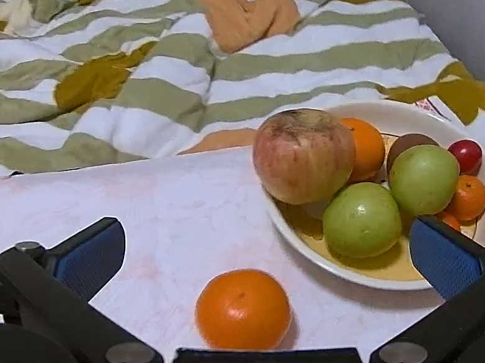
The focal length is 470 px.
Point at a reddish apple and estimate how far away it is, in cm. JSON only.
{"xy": [304, 156], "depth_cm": 29.8}
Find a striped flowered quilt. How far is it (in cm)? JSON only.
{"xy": [145, 57], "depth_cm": 80.6}
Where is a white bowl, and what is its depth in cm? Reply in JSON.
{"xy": [418, 116], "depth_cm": 42.1}
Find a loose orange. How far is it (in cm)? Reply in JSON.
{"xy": [242, 310], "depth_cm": 25.5}
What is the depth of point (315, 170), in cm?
30.0
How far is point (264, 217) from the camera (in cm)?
36.5
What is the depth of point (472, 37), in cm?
105.2
